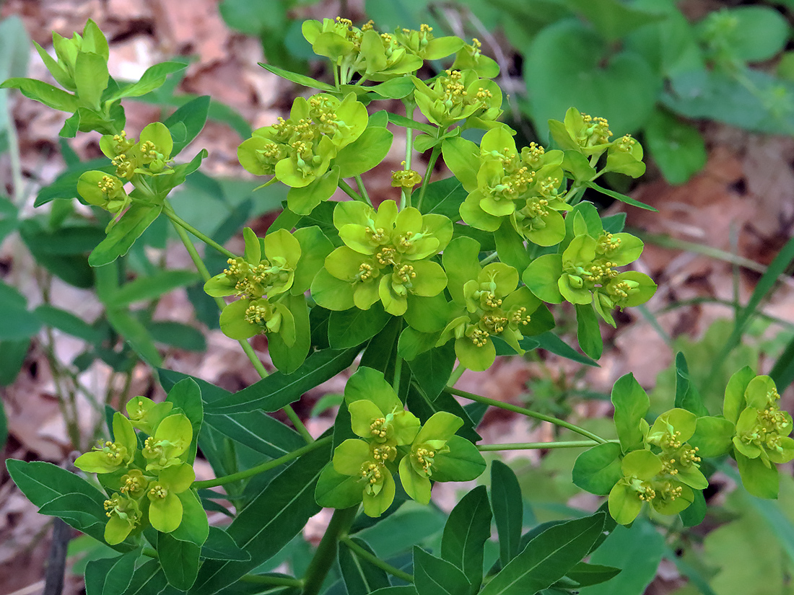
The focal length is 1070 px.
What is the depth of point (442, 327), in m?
0.247
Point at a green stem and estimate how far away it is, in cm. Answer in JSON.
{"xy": [242, 341], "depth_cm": 27.5}
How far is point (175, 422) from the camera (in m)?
0.247
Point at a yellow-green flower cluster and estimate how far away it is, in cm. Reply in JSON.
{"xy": [143, 469], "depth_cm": 25.1}
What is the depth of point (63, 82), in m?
0.286
